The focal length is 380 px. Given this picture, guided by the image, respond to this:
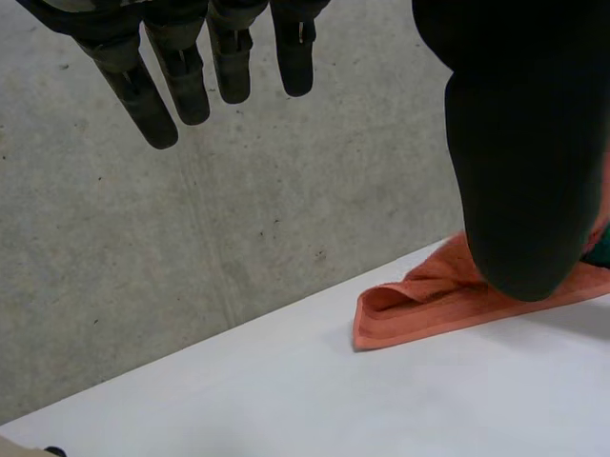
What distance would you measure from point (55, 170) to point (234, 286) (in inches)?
13.43

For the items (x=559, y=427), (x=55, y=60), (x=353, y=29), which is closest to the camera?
(x=559, y=427)

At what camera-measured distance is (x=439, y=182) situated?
91.4 cm

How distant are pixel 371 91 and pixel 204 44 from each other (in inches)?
14.07

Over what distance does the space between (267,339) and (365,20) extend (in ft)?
2.219

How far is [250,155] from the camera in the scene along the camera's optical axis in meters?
0.694

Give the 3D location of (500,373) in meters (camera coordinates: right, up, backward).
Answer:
(0.199, -0.145, -0.379)

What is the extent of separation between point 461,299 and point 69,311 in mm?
593

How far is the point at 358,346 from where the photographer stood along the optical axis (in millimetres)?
486

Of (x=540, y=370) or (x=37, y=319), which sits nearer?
(x=540, y=370)

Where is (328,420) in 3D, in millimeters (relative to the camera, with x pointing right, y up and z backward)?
(23, -192, -378)

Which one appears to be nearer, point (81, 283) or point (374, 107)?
point (81, 283)

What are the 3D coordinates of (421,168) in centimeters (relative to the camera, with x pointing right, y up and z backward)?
(27.4, 15.1, -88.6)

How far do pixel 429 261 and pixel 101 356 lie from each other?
0.551 m

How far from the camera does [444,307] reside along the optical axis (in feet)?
1.721

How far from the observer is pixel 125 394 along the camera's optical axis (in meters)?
0.541

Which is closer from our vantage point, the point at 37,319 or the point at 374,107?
the point at 37,319

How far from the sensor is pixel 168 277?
642mm

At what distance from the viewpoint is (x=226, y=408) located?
1.446ft

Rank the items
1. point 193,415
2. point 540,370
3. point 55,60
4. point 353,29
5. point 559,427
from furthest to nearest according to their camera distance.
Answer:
point 353,29
point 55,60
point 193,415
point 540,370
point 559,427

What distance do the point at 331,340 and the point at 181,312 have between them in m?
0.277

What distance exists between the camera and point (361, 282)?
2.532 ft

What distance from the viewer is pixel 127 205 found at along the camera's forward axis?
1.989 ft
